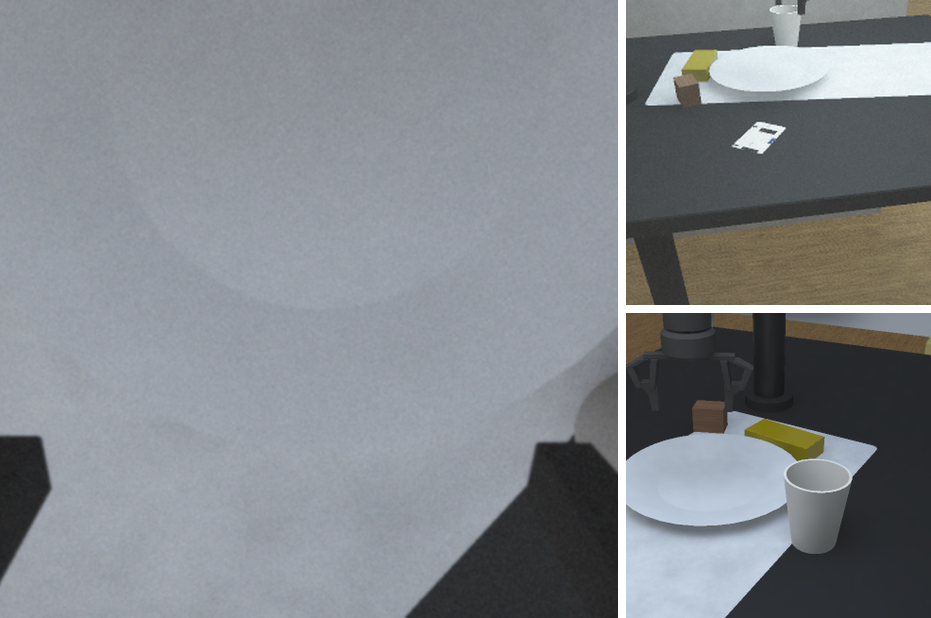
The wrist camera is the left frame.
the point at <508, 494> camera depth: 10 inches
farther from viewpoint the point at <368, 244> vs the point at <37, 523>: the point at <37, 523>
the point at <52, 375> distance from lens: 9 inches
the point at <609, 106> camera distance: 7 inches
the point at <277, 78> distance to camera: 7 inches
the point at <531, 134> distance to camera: 8 inches
